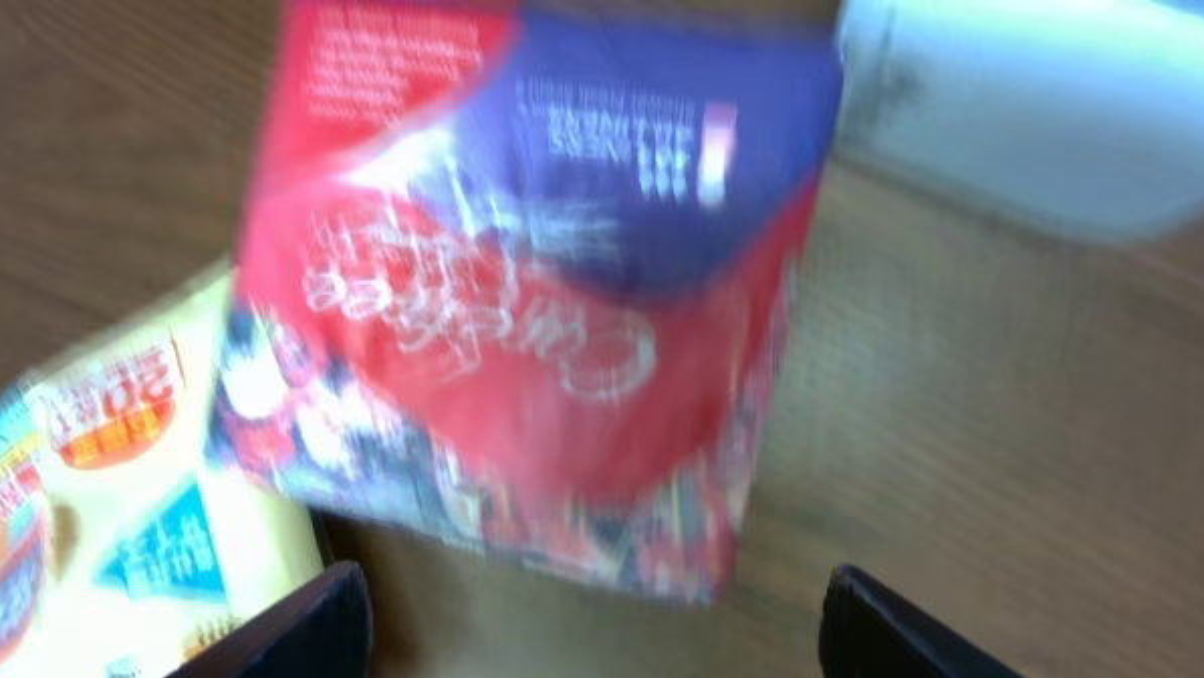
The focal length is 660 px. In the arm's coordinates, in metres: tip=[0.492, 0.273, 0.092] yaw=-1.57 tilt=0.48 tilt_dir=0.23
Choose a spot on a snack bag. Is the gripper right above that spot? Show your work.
Snack bag: at (537, 180)
Going straight down, the gripper lands at: (613, 541)
Offset right in the image ≈ -0.014 m
Offset up in the image ≈ 0.072 m
Image right, in the arm's axes = (cos(yaw), sin(yaw)) = (cos(-1.57), sin(-1.57)) = (0.001, -1.000)
Image up, in the arm's axes = (-sin(yaw), cos(yaw)) = (1.000, 0.001)
Move = offset right × image right + offset up × image up = -0.014 × (0.001, -1.000) + 0.072 × (1.000, 0.001) = (0.072, 0.014) m
Target = tip + move = (0.492, 0.273) + (0.072, 0.014) = (0.564, 0.287) m
Length of the move = √(0.072² + 0.014²) = 0.073 m
Lined up (within 0.02 m)? 0.073 ≥ 0.02, so no
